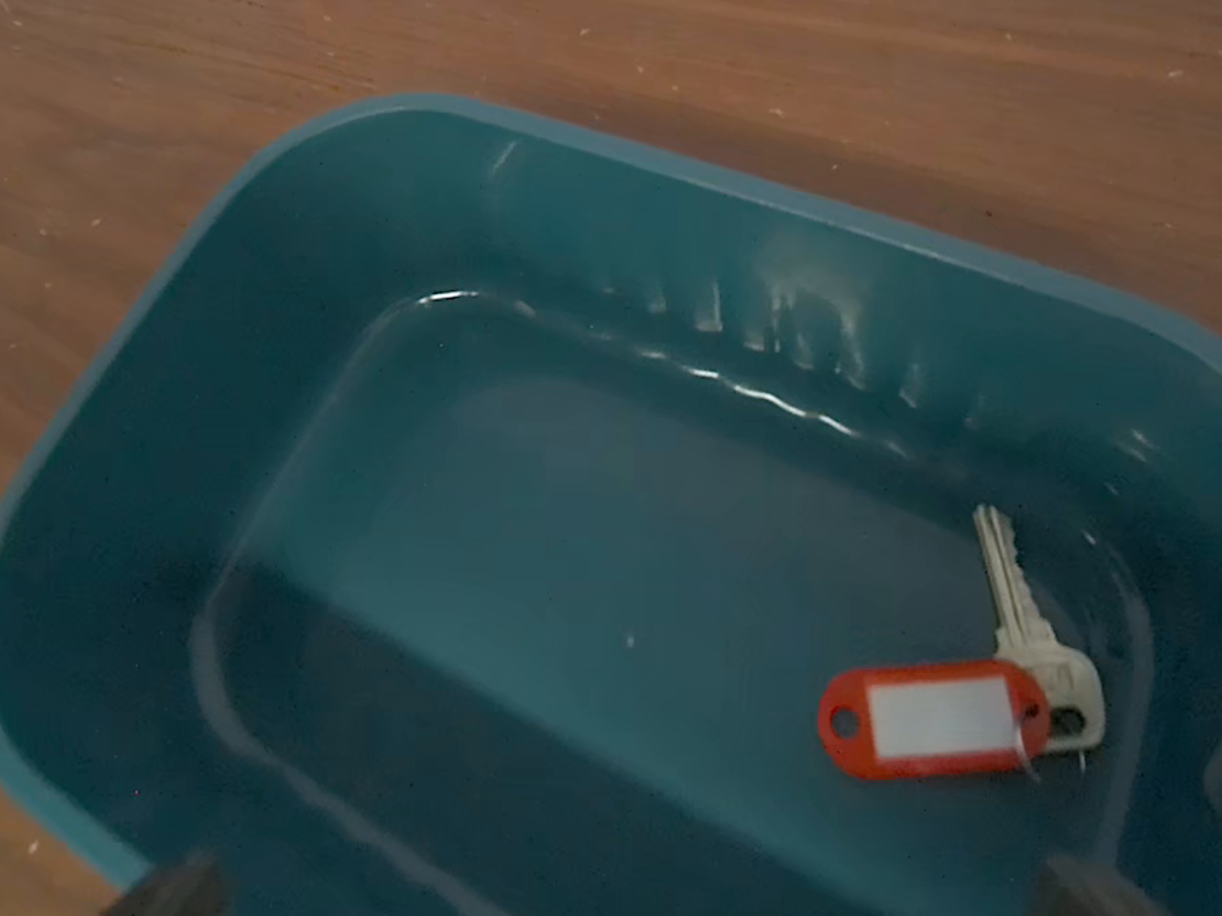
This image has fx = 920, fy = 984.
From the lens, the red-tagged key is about 200 mm away.
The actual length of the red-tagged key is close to 50 mm.
